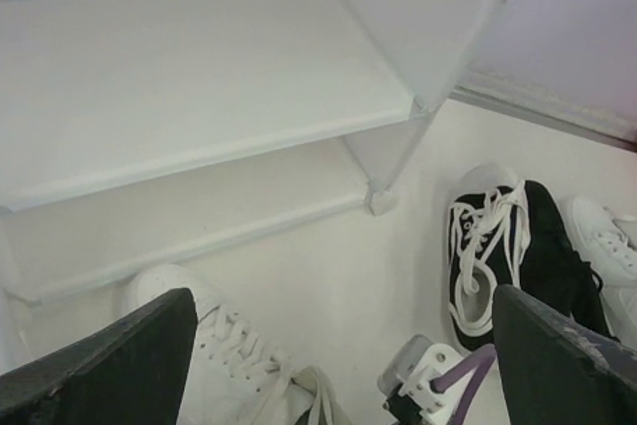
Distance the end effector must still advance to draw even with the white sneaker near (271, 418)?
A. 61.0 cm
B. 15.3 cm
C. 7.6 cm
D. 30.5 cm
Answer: C
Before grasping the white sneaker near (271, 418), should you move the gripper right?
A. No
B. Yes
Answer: A
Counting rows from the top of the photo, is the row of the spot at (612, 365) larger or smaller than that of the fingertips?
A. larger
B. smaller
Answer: A
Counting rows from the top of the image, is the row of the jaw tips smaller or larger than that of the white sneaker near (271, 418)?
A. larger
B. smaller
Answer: B
